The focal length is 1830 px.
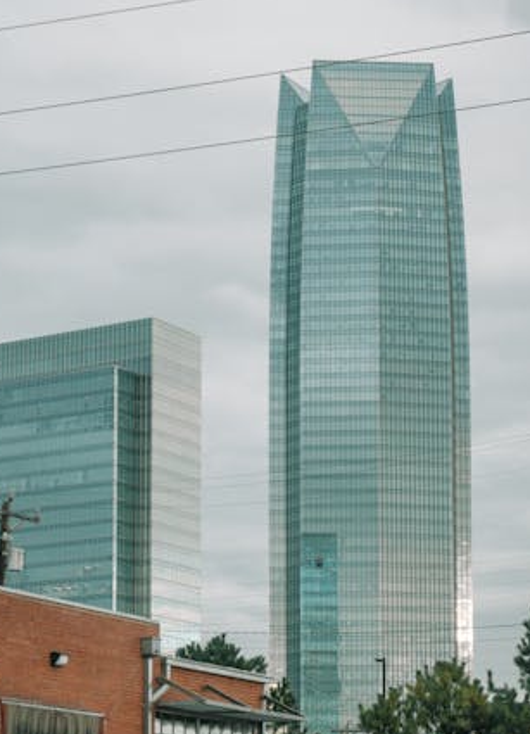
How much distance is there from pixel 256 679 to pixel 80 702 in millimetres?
7417

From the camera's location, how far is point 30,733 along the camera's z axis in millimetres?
34306

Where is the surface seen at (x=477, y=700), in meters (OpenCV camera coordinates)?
(8.87, 13.92, 76.75)

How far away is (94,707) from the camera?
119ft

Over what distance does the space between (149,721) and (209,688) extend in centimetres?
300

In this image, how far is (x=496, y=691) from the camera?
257ft

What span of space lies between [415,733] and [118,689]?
42.2 metres

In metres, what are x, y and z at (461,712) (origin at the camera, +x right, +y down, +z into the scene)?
(8.22, 14.43, 76.73)

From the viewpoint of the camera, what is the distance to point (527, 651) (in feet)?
260

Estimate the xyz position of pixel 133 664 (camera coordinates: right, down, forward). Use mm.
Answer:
(-2716, 6149, 37824)

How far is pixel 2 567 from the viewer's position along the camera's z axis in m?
47.8

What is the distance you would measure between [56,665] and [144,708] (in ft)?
11.1

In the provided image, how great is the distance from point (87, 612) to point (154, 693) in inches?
110

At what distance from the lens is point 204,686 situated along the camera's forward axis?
40.6 m

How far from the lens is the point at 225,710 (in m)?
39.4

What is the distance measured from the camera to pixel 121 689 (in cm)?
3738

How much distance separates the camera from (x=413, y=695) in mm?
77801
